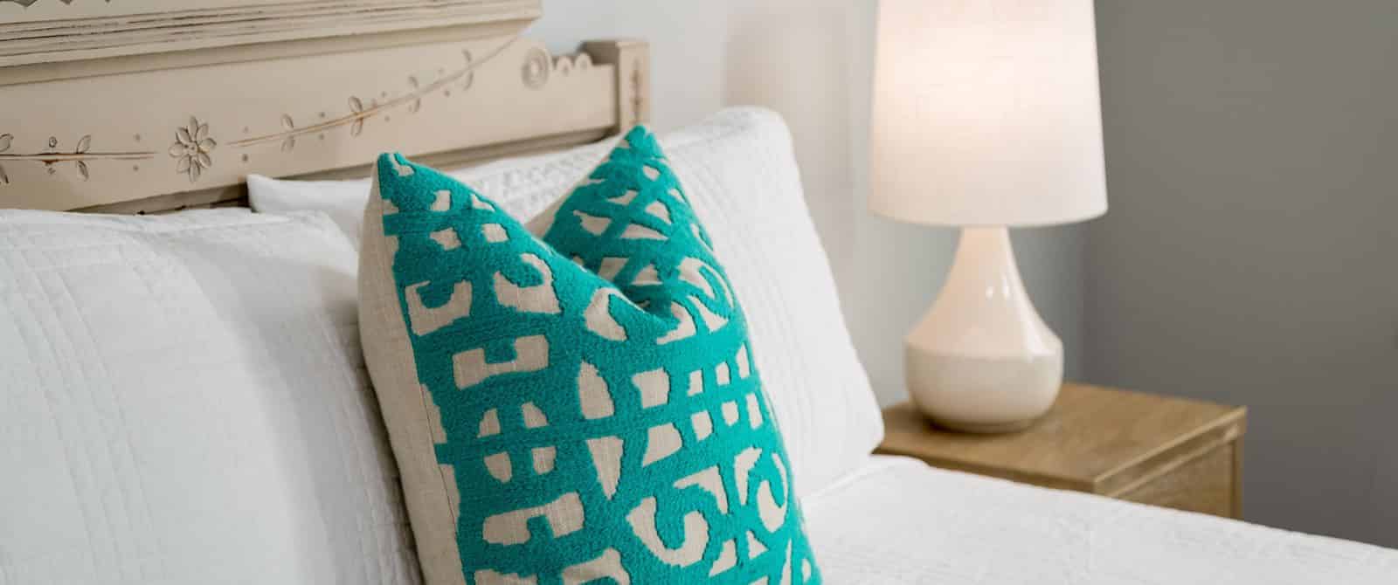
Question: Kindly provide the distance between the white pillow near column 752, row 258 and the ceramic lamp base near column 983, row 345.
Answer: 0.58 m

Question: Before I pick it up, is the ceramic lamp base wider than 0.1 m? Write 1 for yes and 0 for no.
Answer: 1

